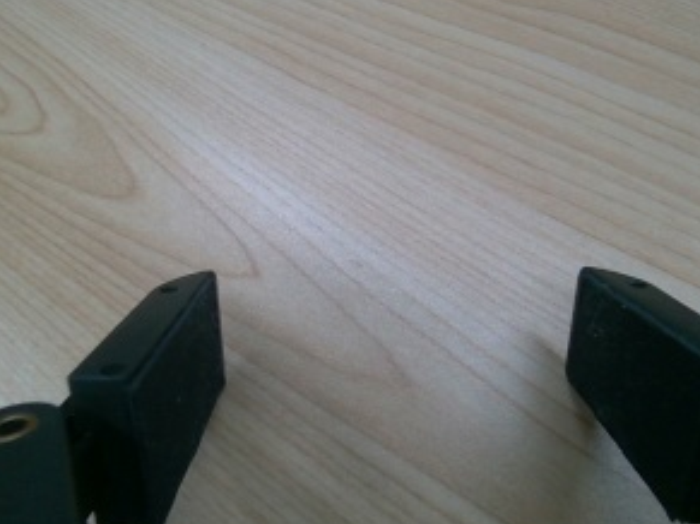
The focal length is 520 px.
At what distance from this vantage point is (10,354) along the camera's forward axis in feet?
0.355

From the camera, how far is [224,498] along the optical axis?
0.310 ft

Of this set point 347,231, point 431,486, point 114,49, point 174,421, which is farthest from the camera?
point 114,49

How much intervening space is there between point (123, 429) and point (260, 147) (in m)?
0.090

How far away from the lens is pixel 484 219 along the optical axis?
125 millimetres

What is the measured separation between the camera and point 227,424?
0.332ft

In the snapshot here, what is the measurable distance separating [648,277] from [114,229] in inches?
4.88

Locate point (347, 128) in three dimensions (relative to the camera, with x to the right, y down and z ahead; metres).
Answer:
(-0.001, -0.036, 0.140)

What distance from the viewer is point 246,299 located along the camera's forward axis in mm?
114

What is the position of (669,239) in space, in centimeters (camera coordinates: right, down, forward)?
(7.6, -0.5, 12.3)

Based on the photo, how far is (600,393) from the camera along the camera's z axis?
8.3 centimetres

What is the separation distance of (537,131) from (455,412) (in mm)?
80

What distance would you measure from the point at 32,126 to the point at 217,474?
10.6 centimetres

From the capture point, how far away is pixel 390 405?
0.339ft

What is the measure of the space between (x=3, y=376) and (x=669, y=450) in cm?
11.9

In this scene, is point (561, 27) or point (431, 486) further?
point (561, 27)

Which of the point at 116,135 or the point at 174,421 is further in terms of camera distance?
the point at 116,135

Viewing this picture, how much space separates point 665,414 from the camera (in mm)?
68

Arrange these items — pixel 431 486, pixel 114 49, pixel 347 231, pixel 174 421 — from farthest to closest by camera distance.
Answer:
pixel 114 49
pixel 347 231
pixel 431 486
pixel 174 421

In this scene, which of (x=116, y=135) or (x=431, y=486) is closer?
(x=431, y=486)

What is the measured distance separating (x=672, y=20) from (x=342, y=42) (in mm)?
104

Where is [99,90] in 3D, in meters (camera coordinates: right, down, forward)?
(-0.070, -0.048, 0.147)

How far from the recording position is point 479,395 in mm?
104
